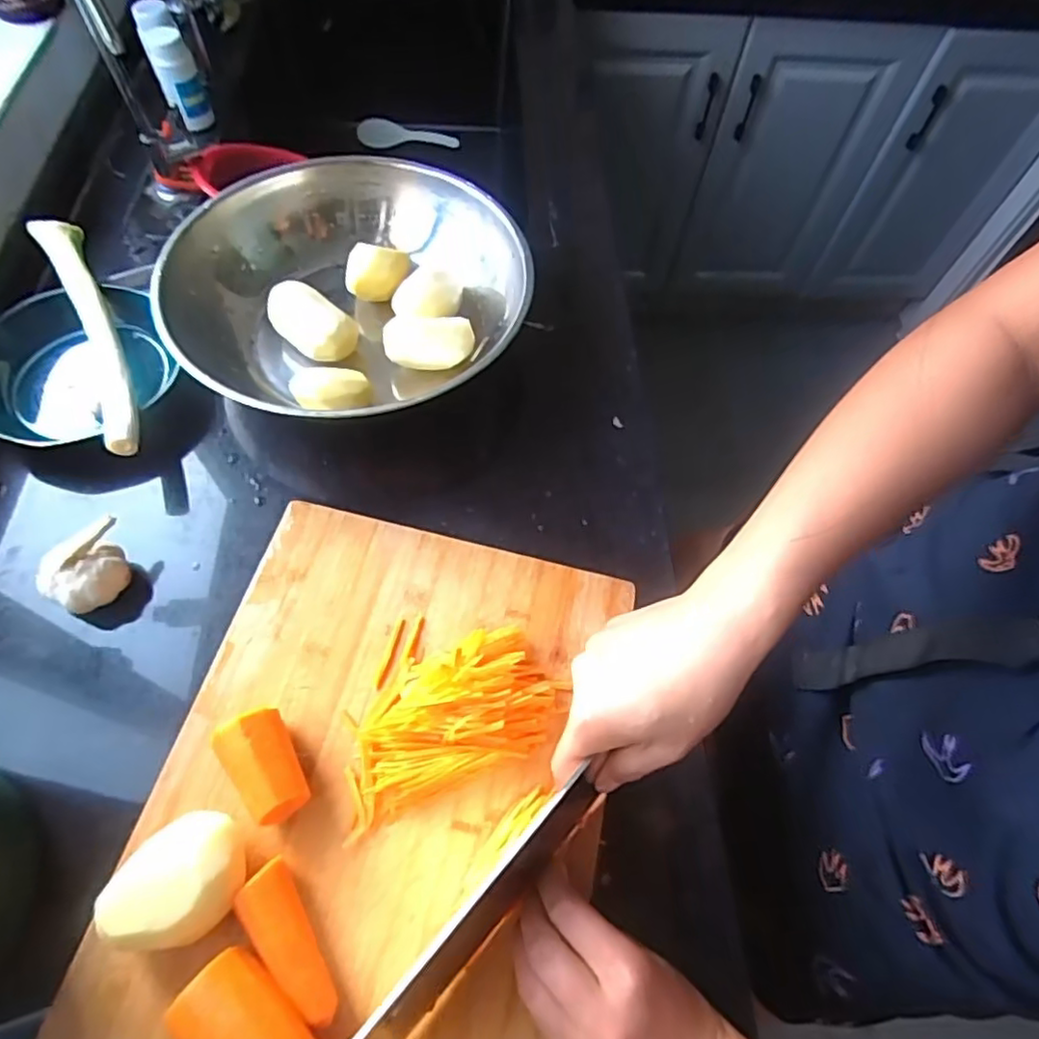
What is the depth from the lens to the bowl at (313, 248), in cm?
57.4
